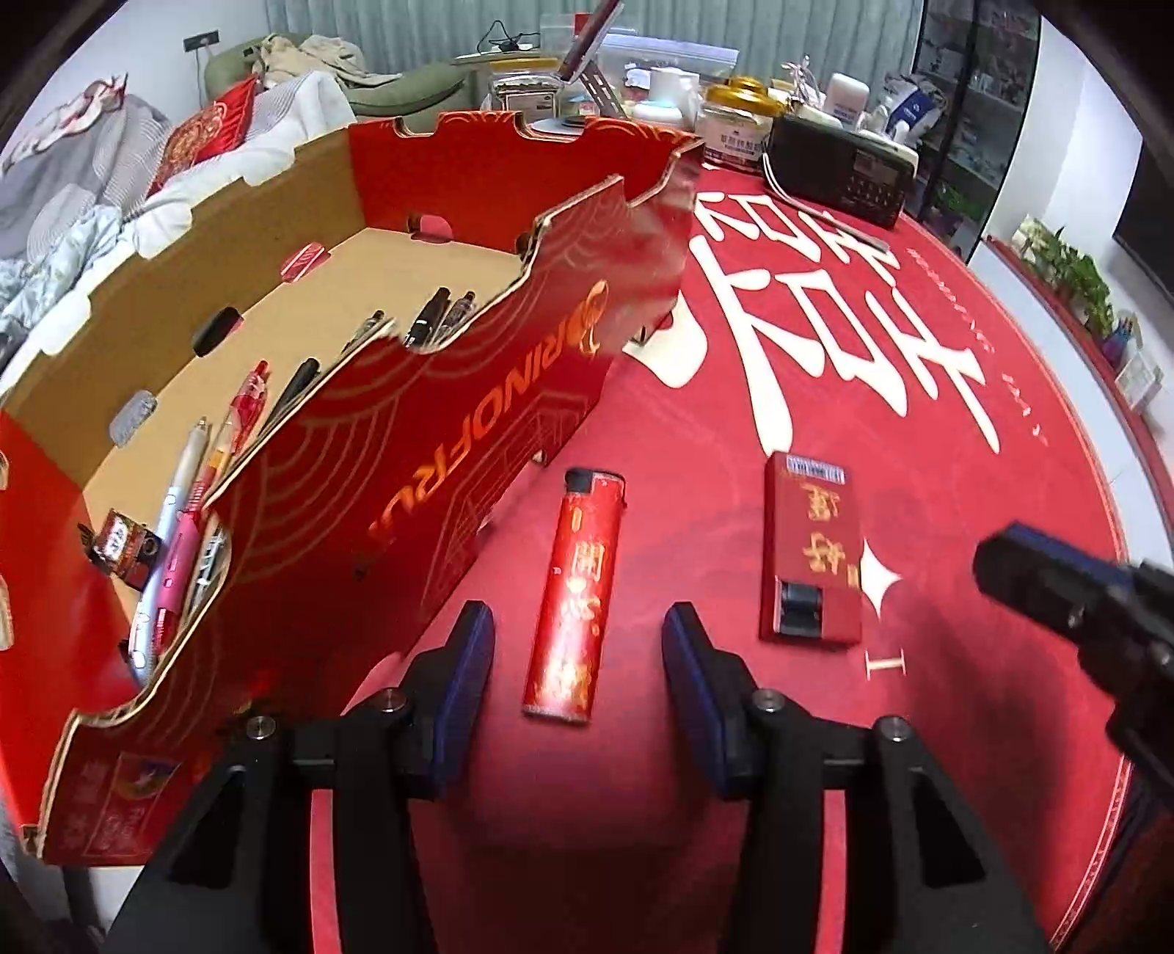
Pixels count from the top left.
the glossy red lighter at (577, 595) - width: 1.9 cm
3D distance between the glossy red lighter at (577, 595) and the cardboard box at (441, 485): 4.8 cm
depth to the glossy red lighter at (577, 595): 12.1 cm
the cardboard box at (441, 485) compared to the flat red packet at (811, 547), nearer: The cardboard box
